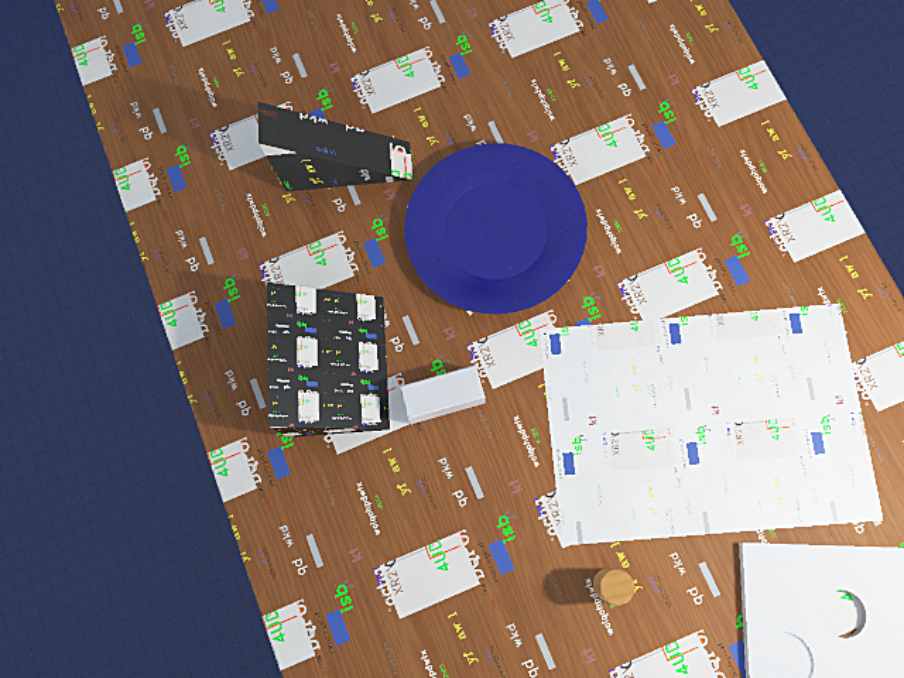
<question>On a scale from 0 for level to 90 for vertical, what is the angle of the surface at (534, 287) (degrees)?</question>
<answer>13°</answer>
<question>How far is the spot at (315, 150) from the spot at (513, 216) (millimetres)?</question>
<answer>210 mm</answer>
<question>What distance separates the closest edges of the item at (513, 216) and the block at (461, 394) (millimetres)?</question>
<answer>56 mm</answer>
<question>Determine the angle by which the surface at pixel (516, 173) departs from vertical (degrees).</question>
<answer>71°</answer>
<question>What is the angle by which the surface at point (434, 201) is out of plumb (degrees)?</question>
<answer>74°</answer>
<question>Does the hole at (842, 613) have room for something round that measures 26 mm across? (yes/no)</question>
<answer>Yes</answer>
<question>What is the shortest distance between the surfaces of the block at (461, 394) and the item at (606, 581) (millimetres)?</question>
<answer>189 mm</answer>
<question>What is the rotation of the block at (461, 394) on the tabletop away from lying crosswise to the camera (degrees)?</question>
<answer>16°</answer>
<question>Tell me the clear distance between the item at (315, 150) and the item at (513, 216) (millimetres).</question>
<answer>20 mm</answer>
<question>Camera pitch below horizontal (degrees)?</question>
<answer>75°</answer>
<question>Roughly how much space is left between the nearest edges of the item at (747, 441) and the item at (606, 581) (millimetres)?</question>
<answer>23 mm</answer>
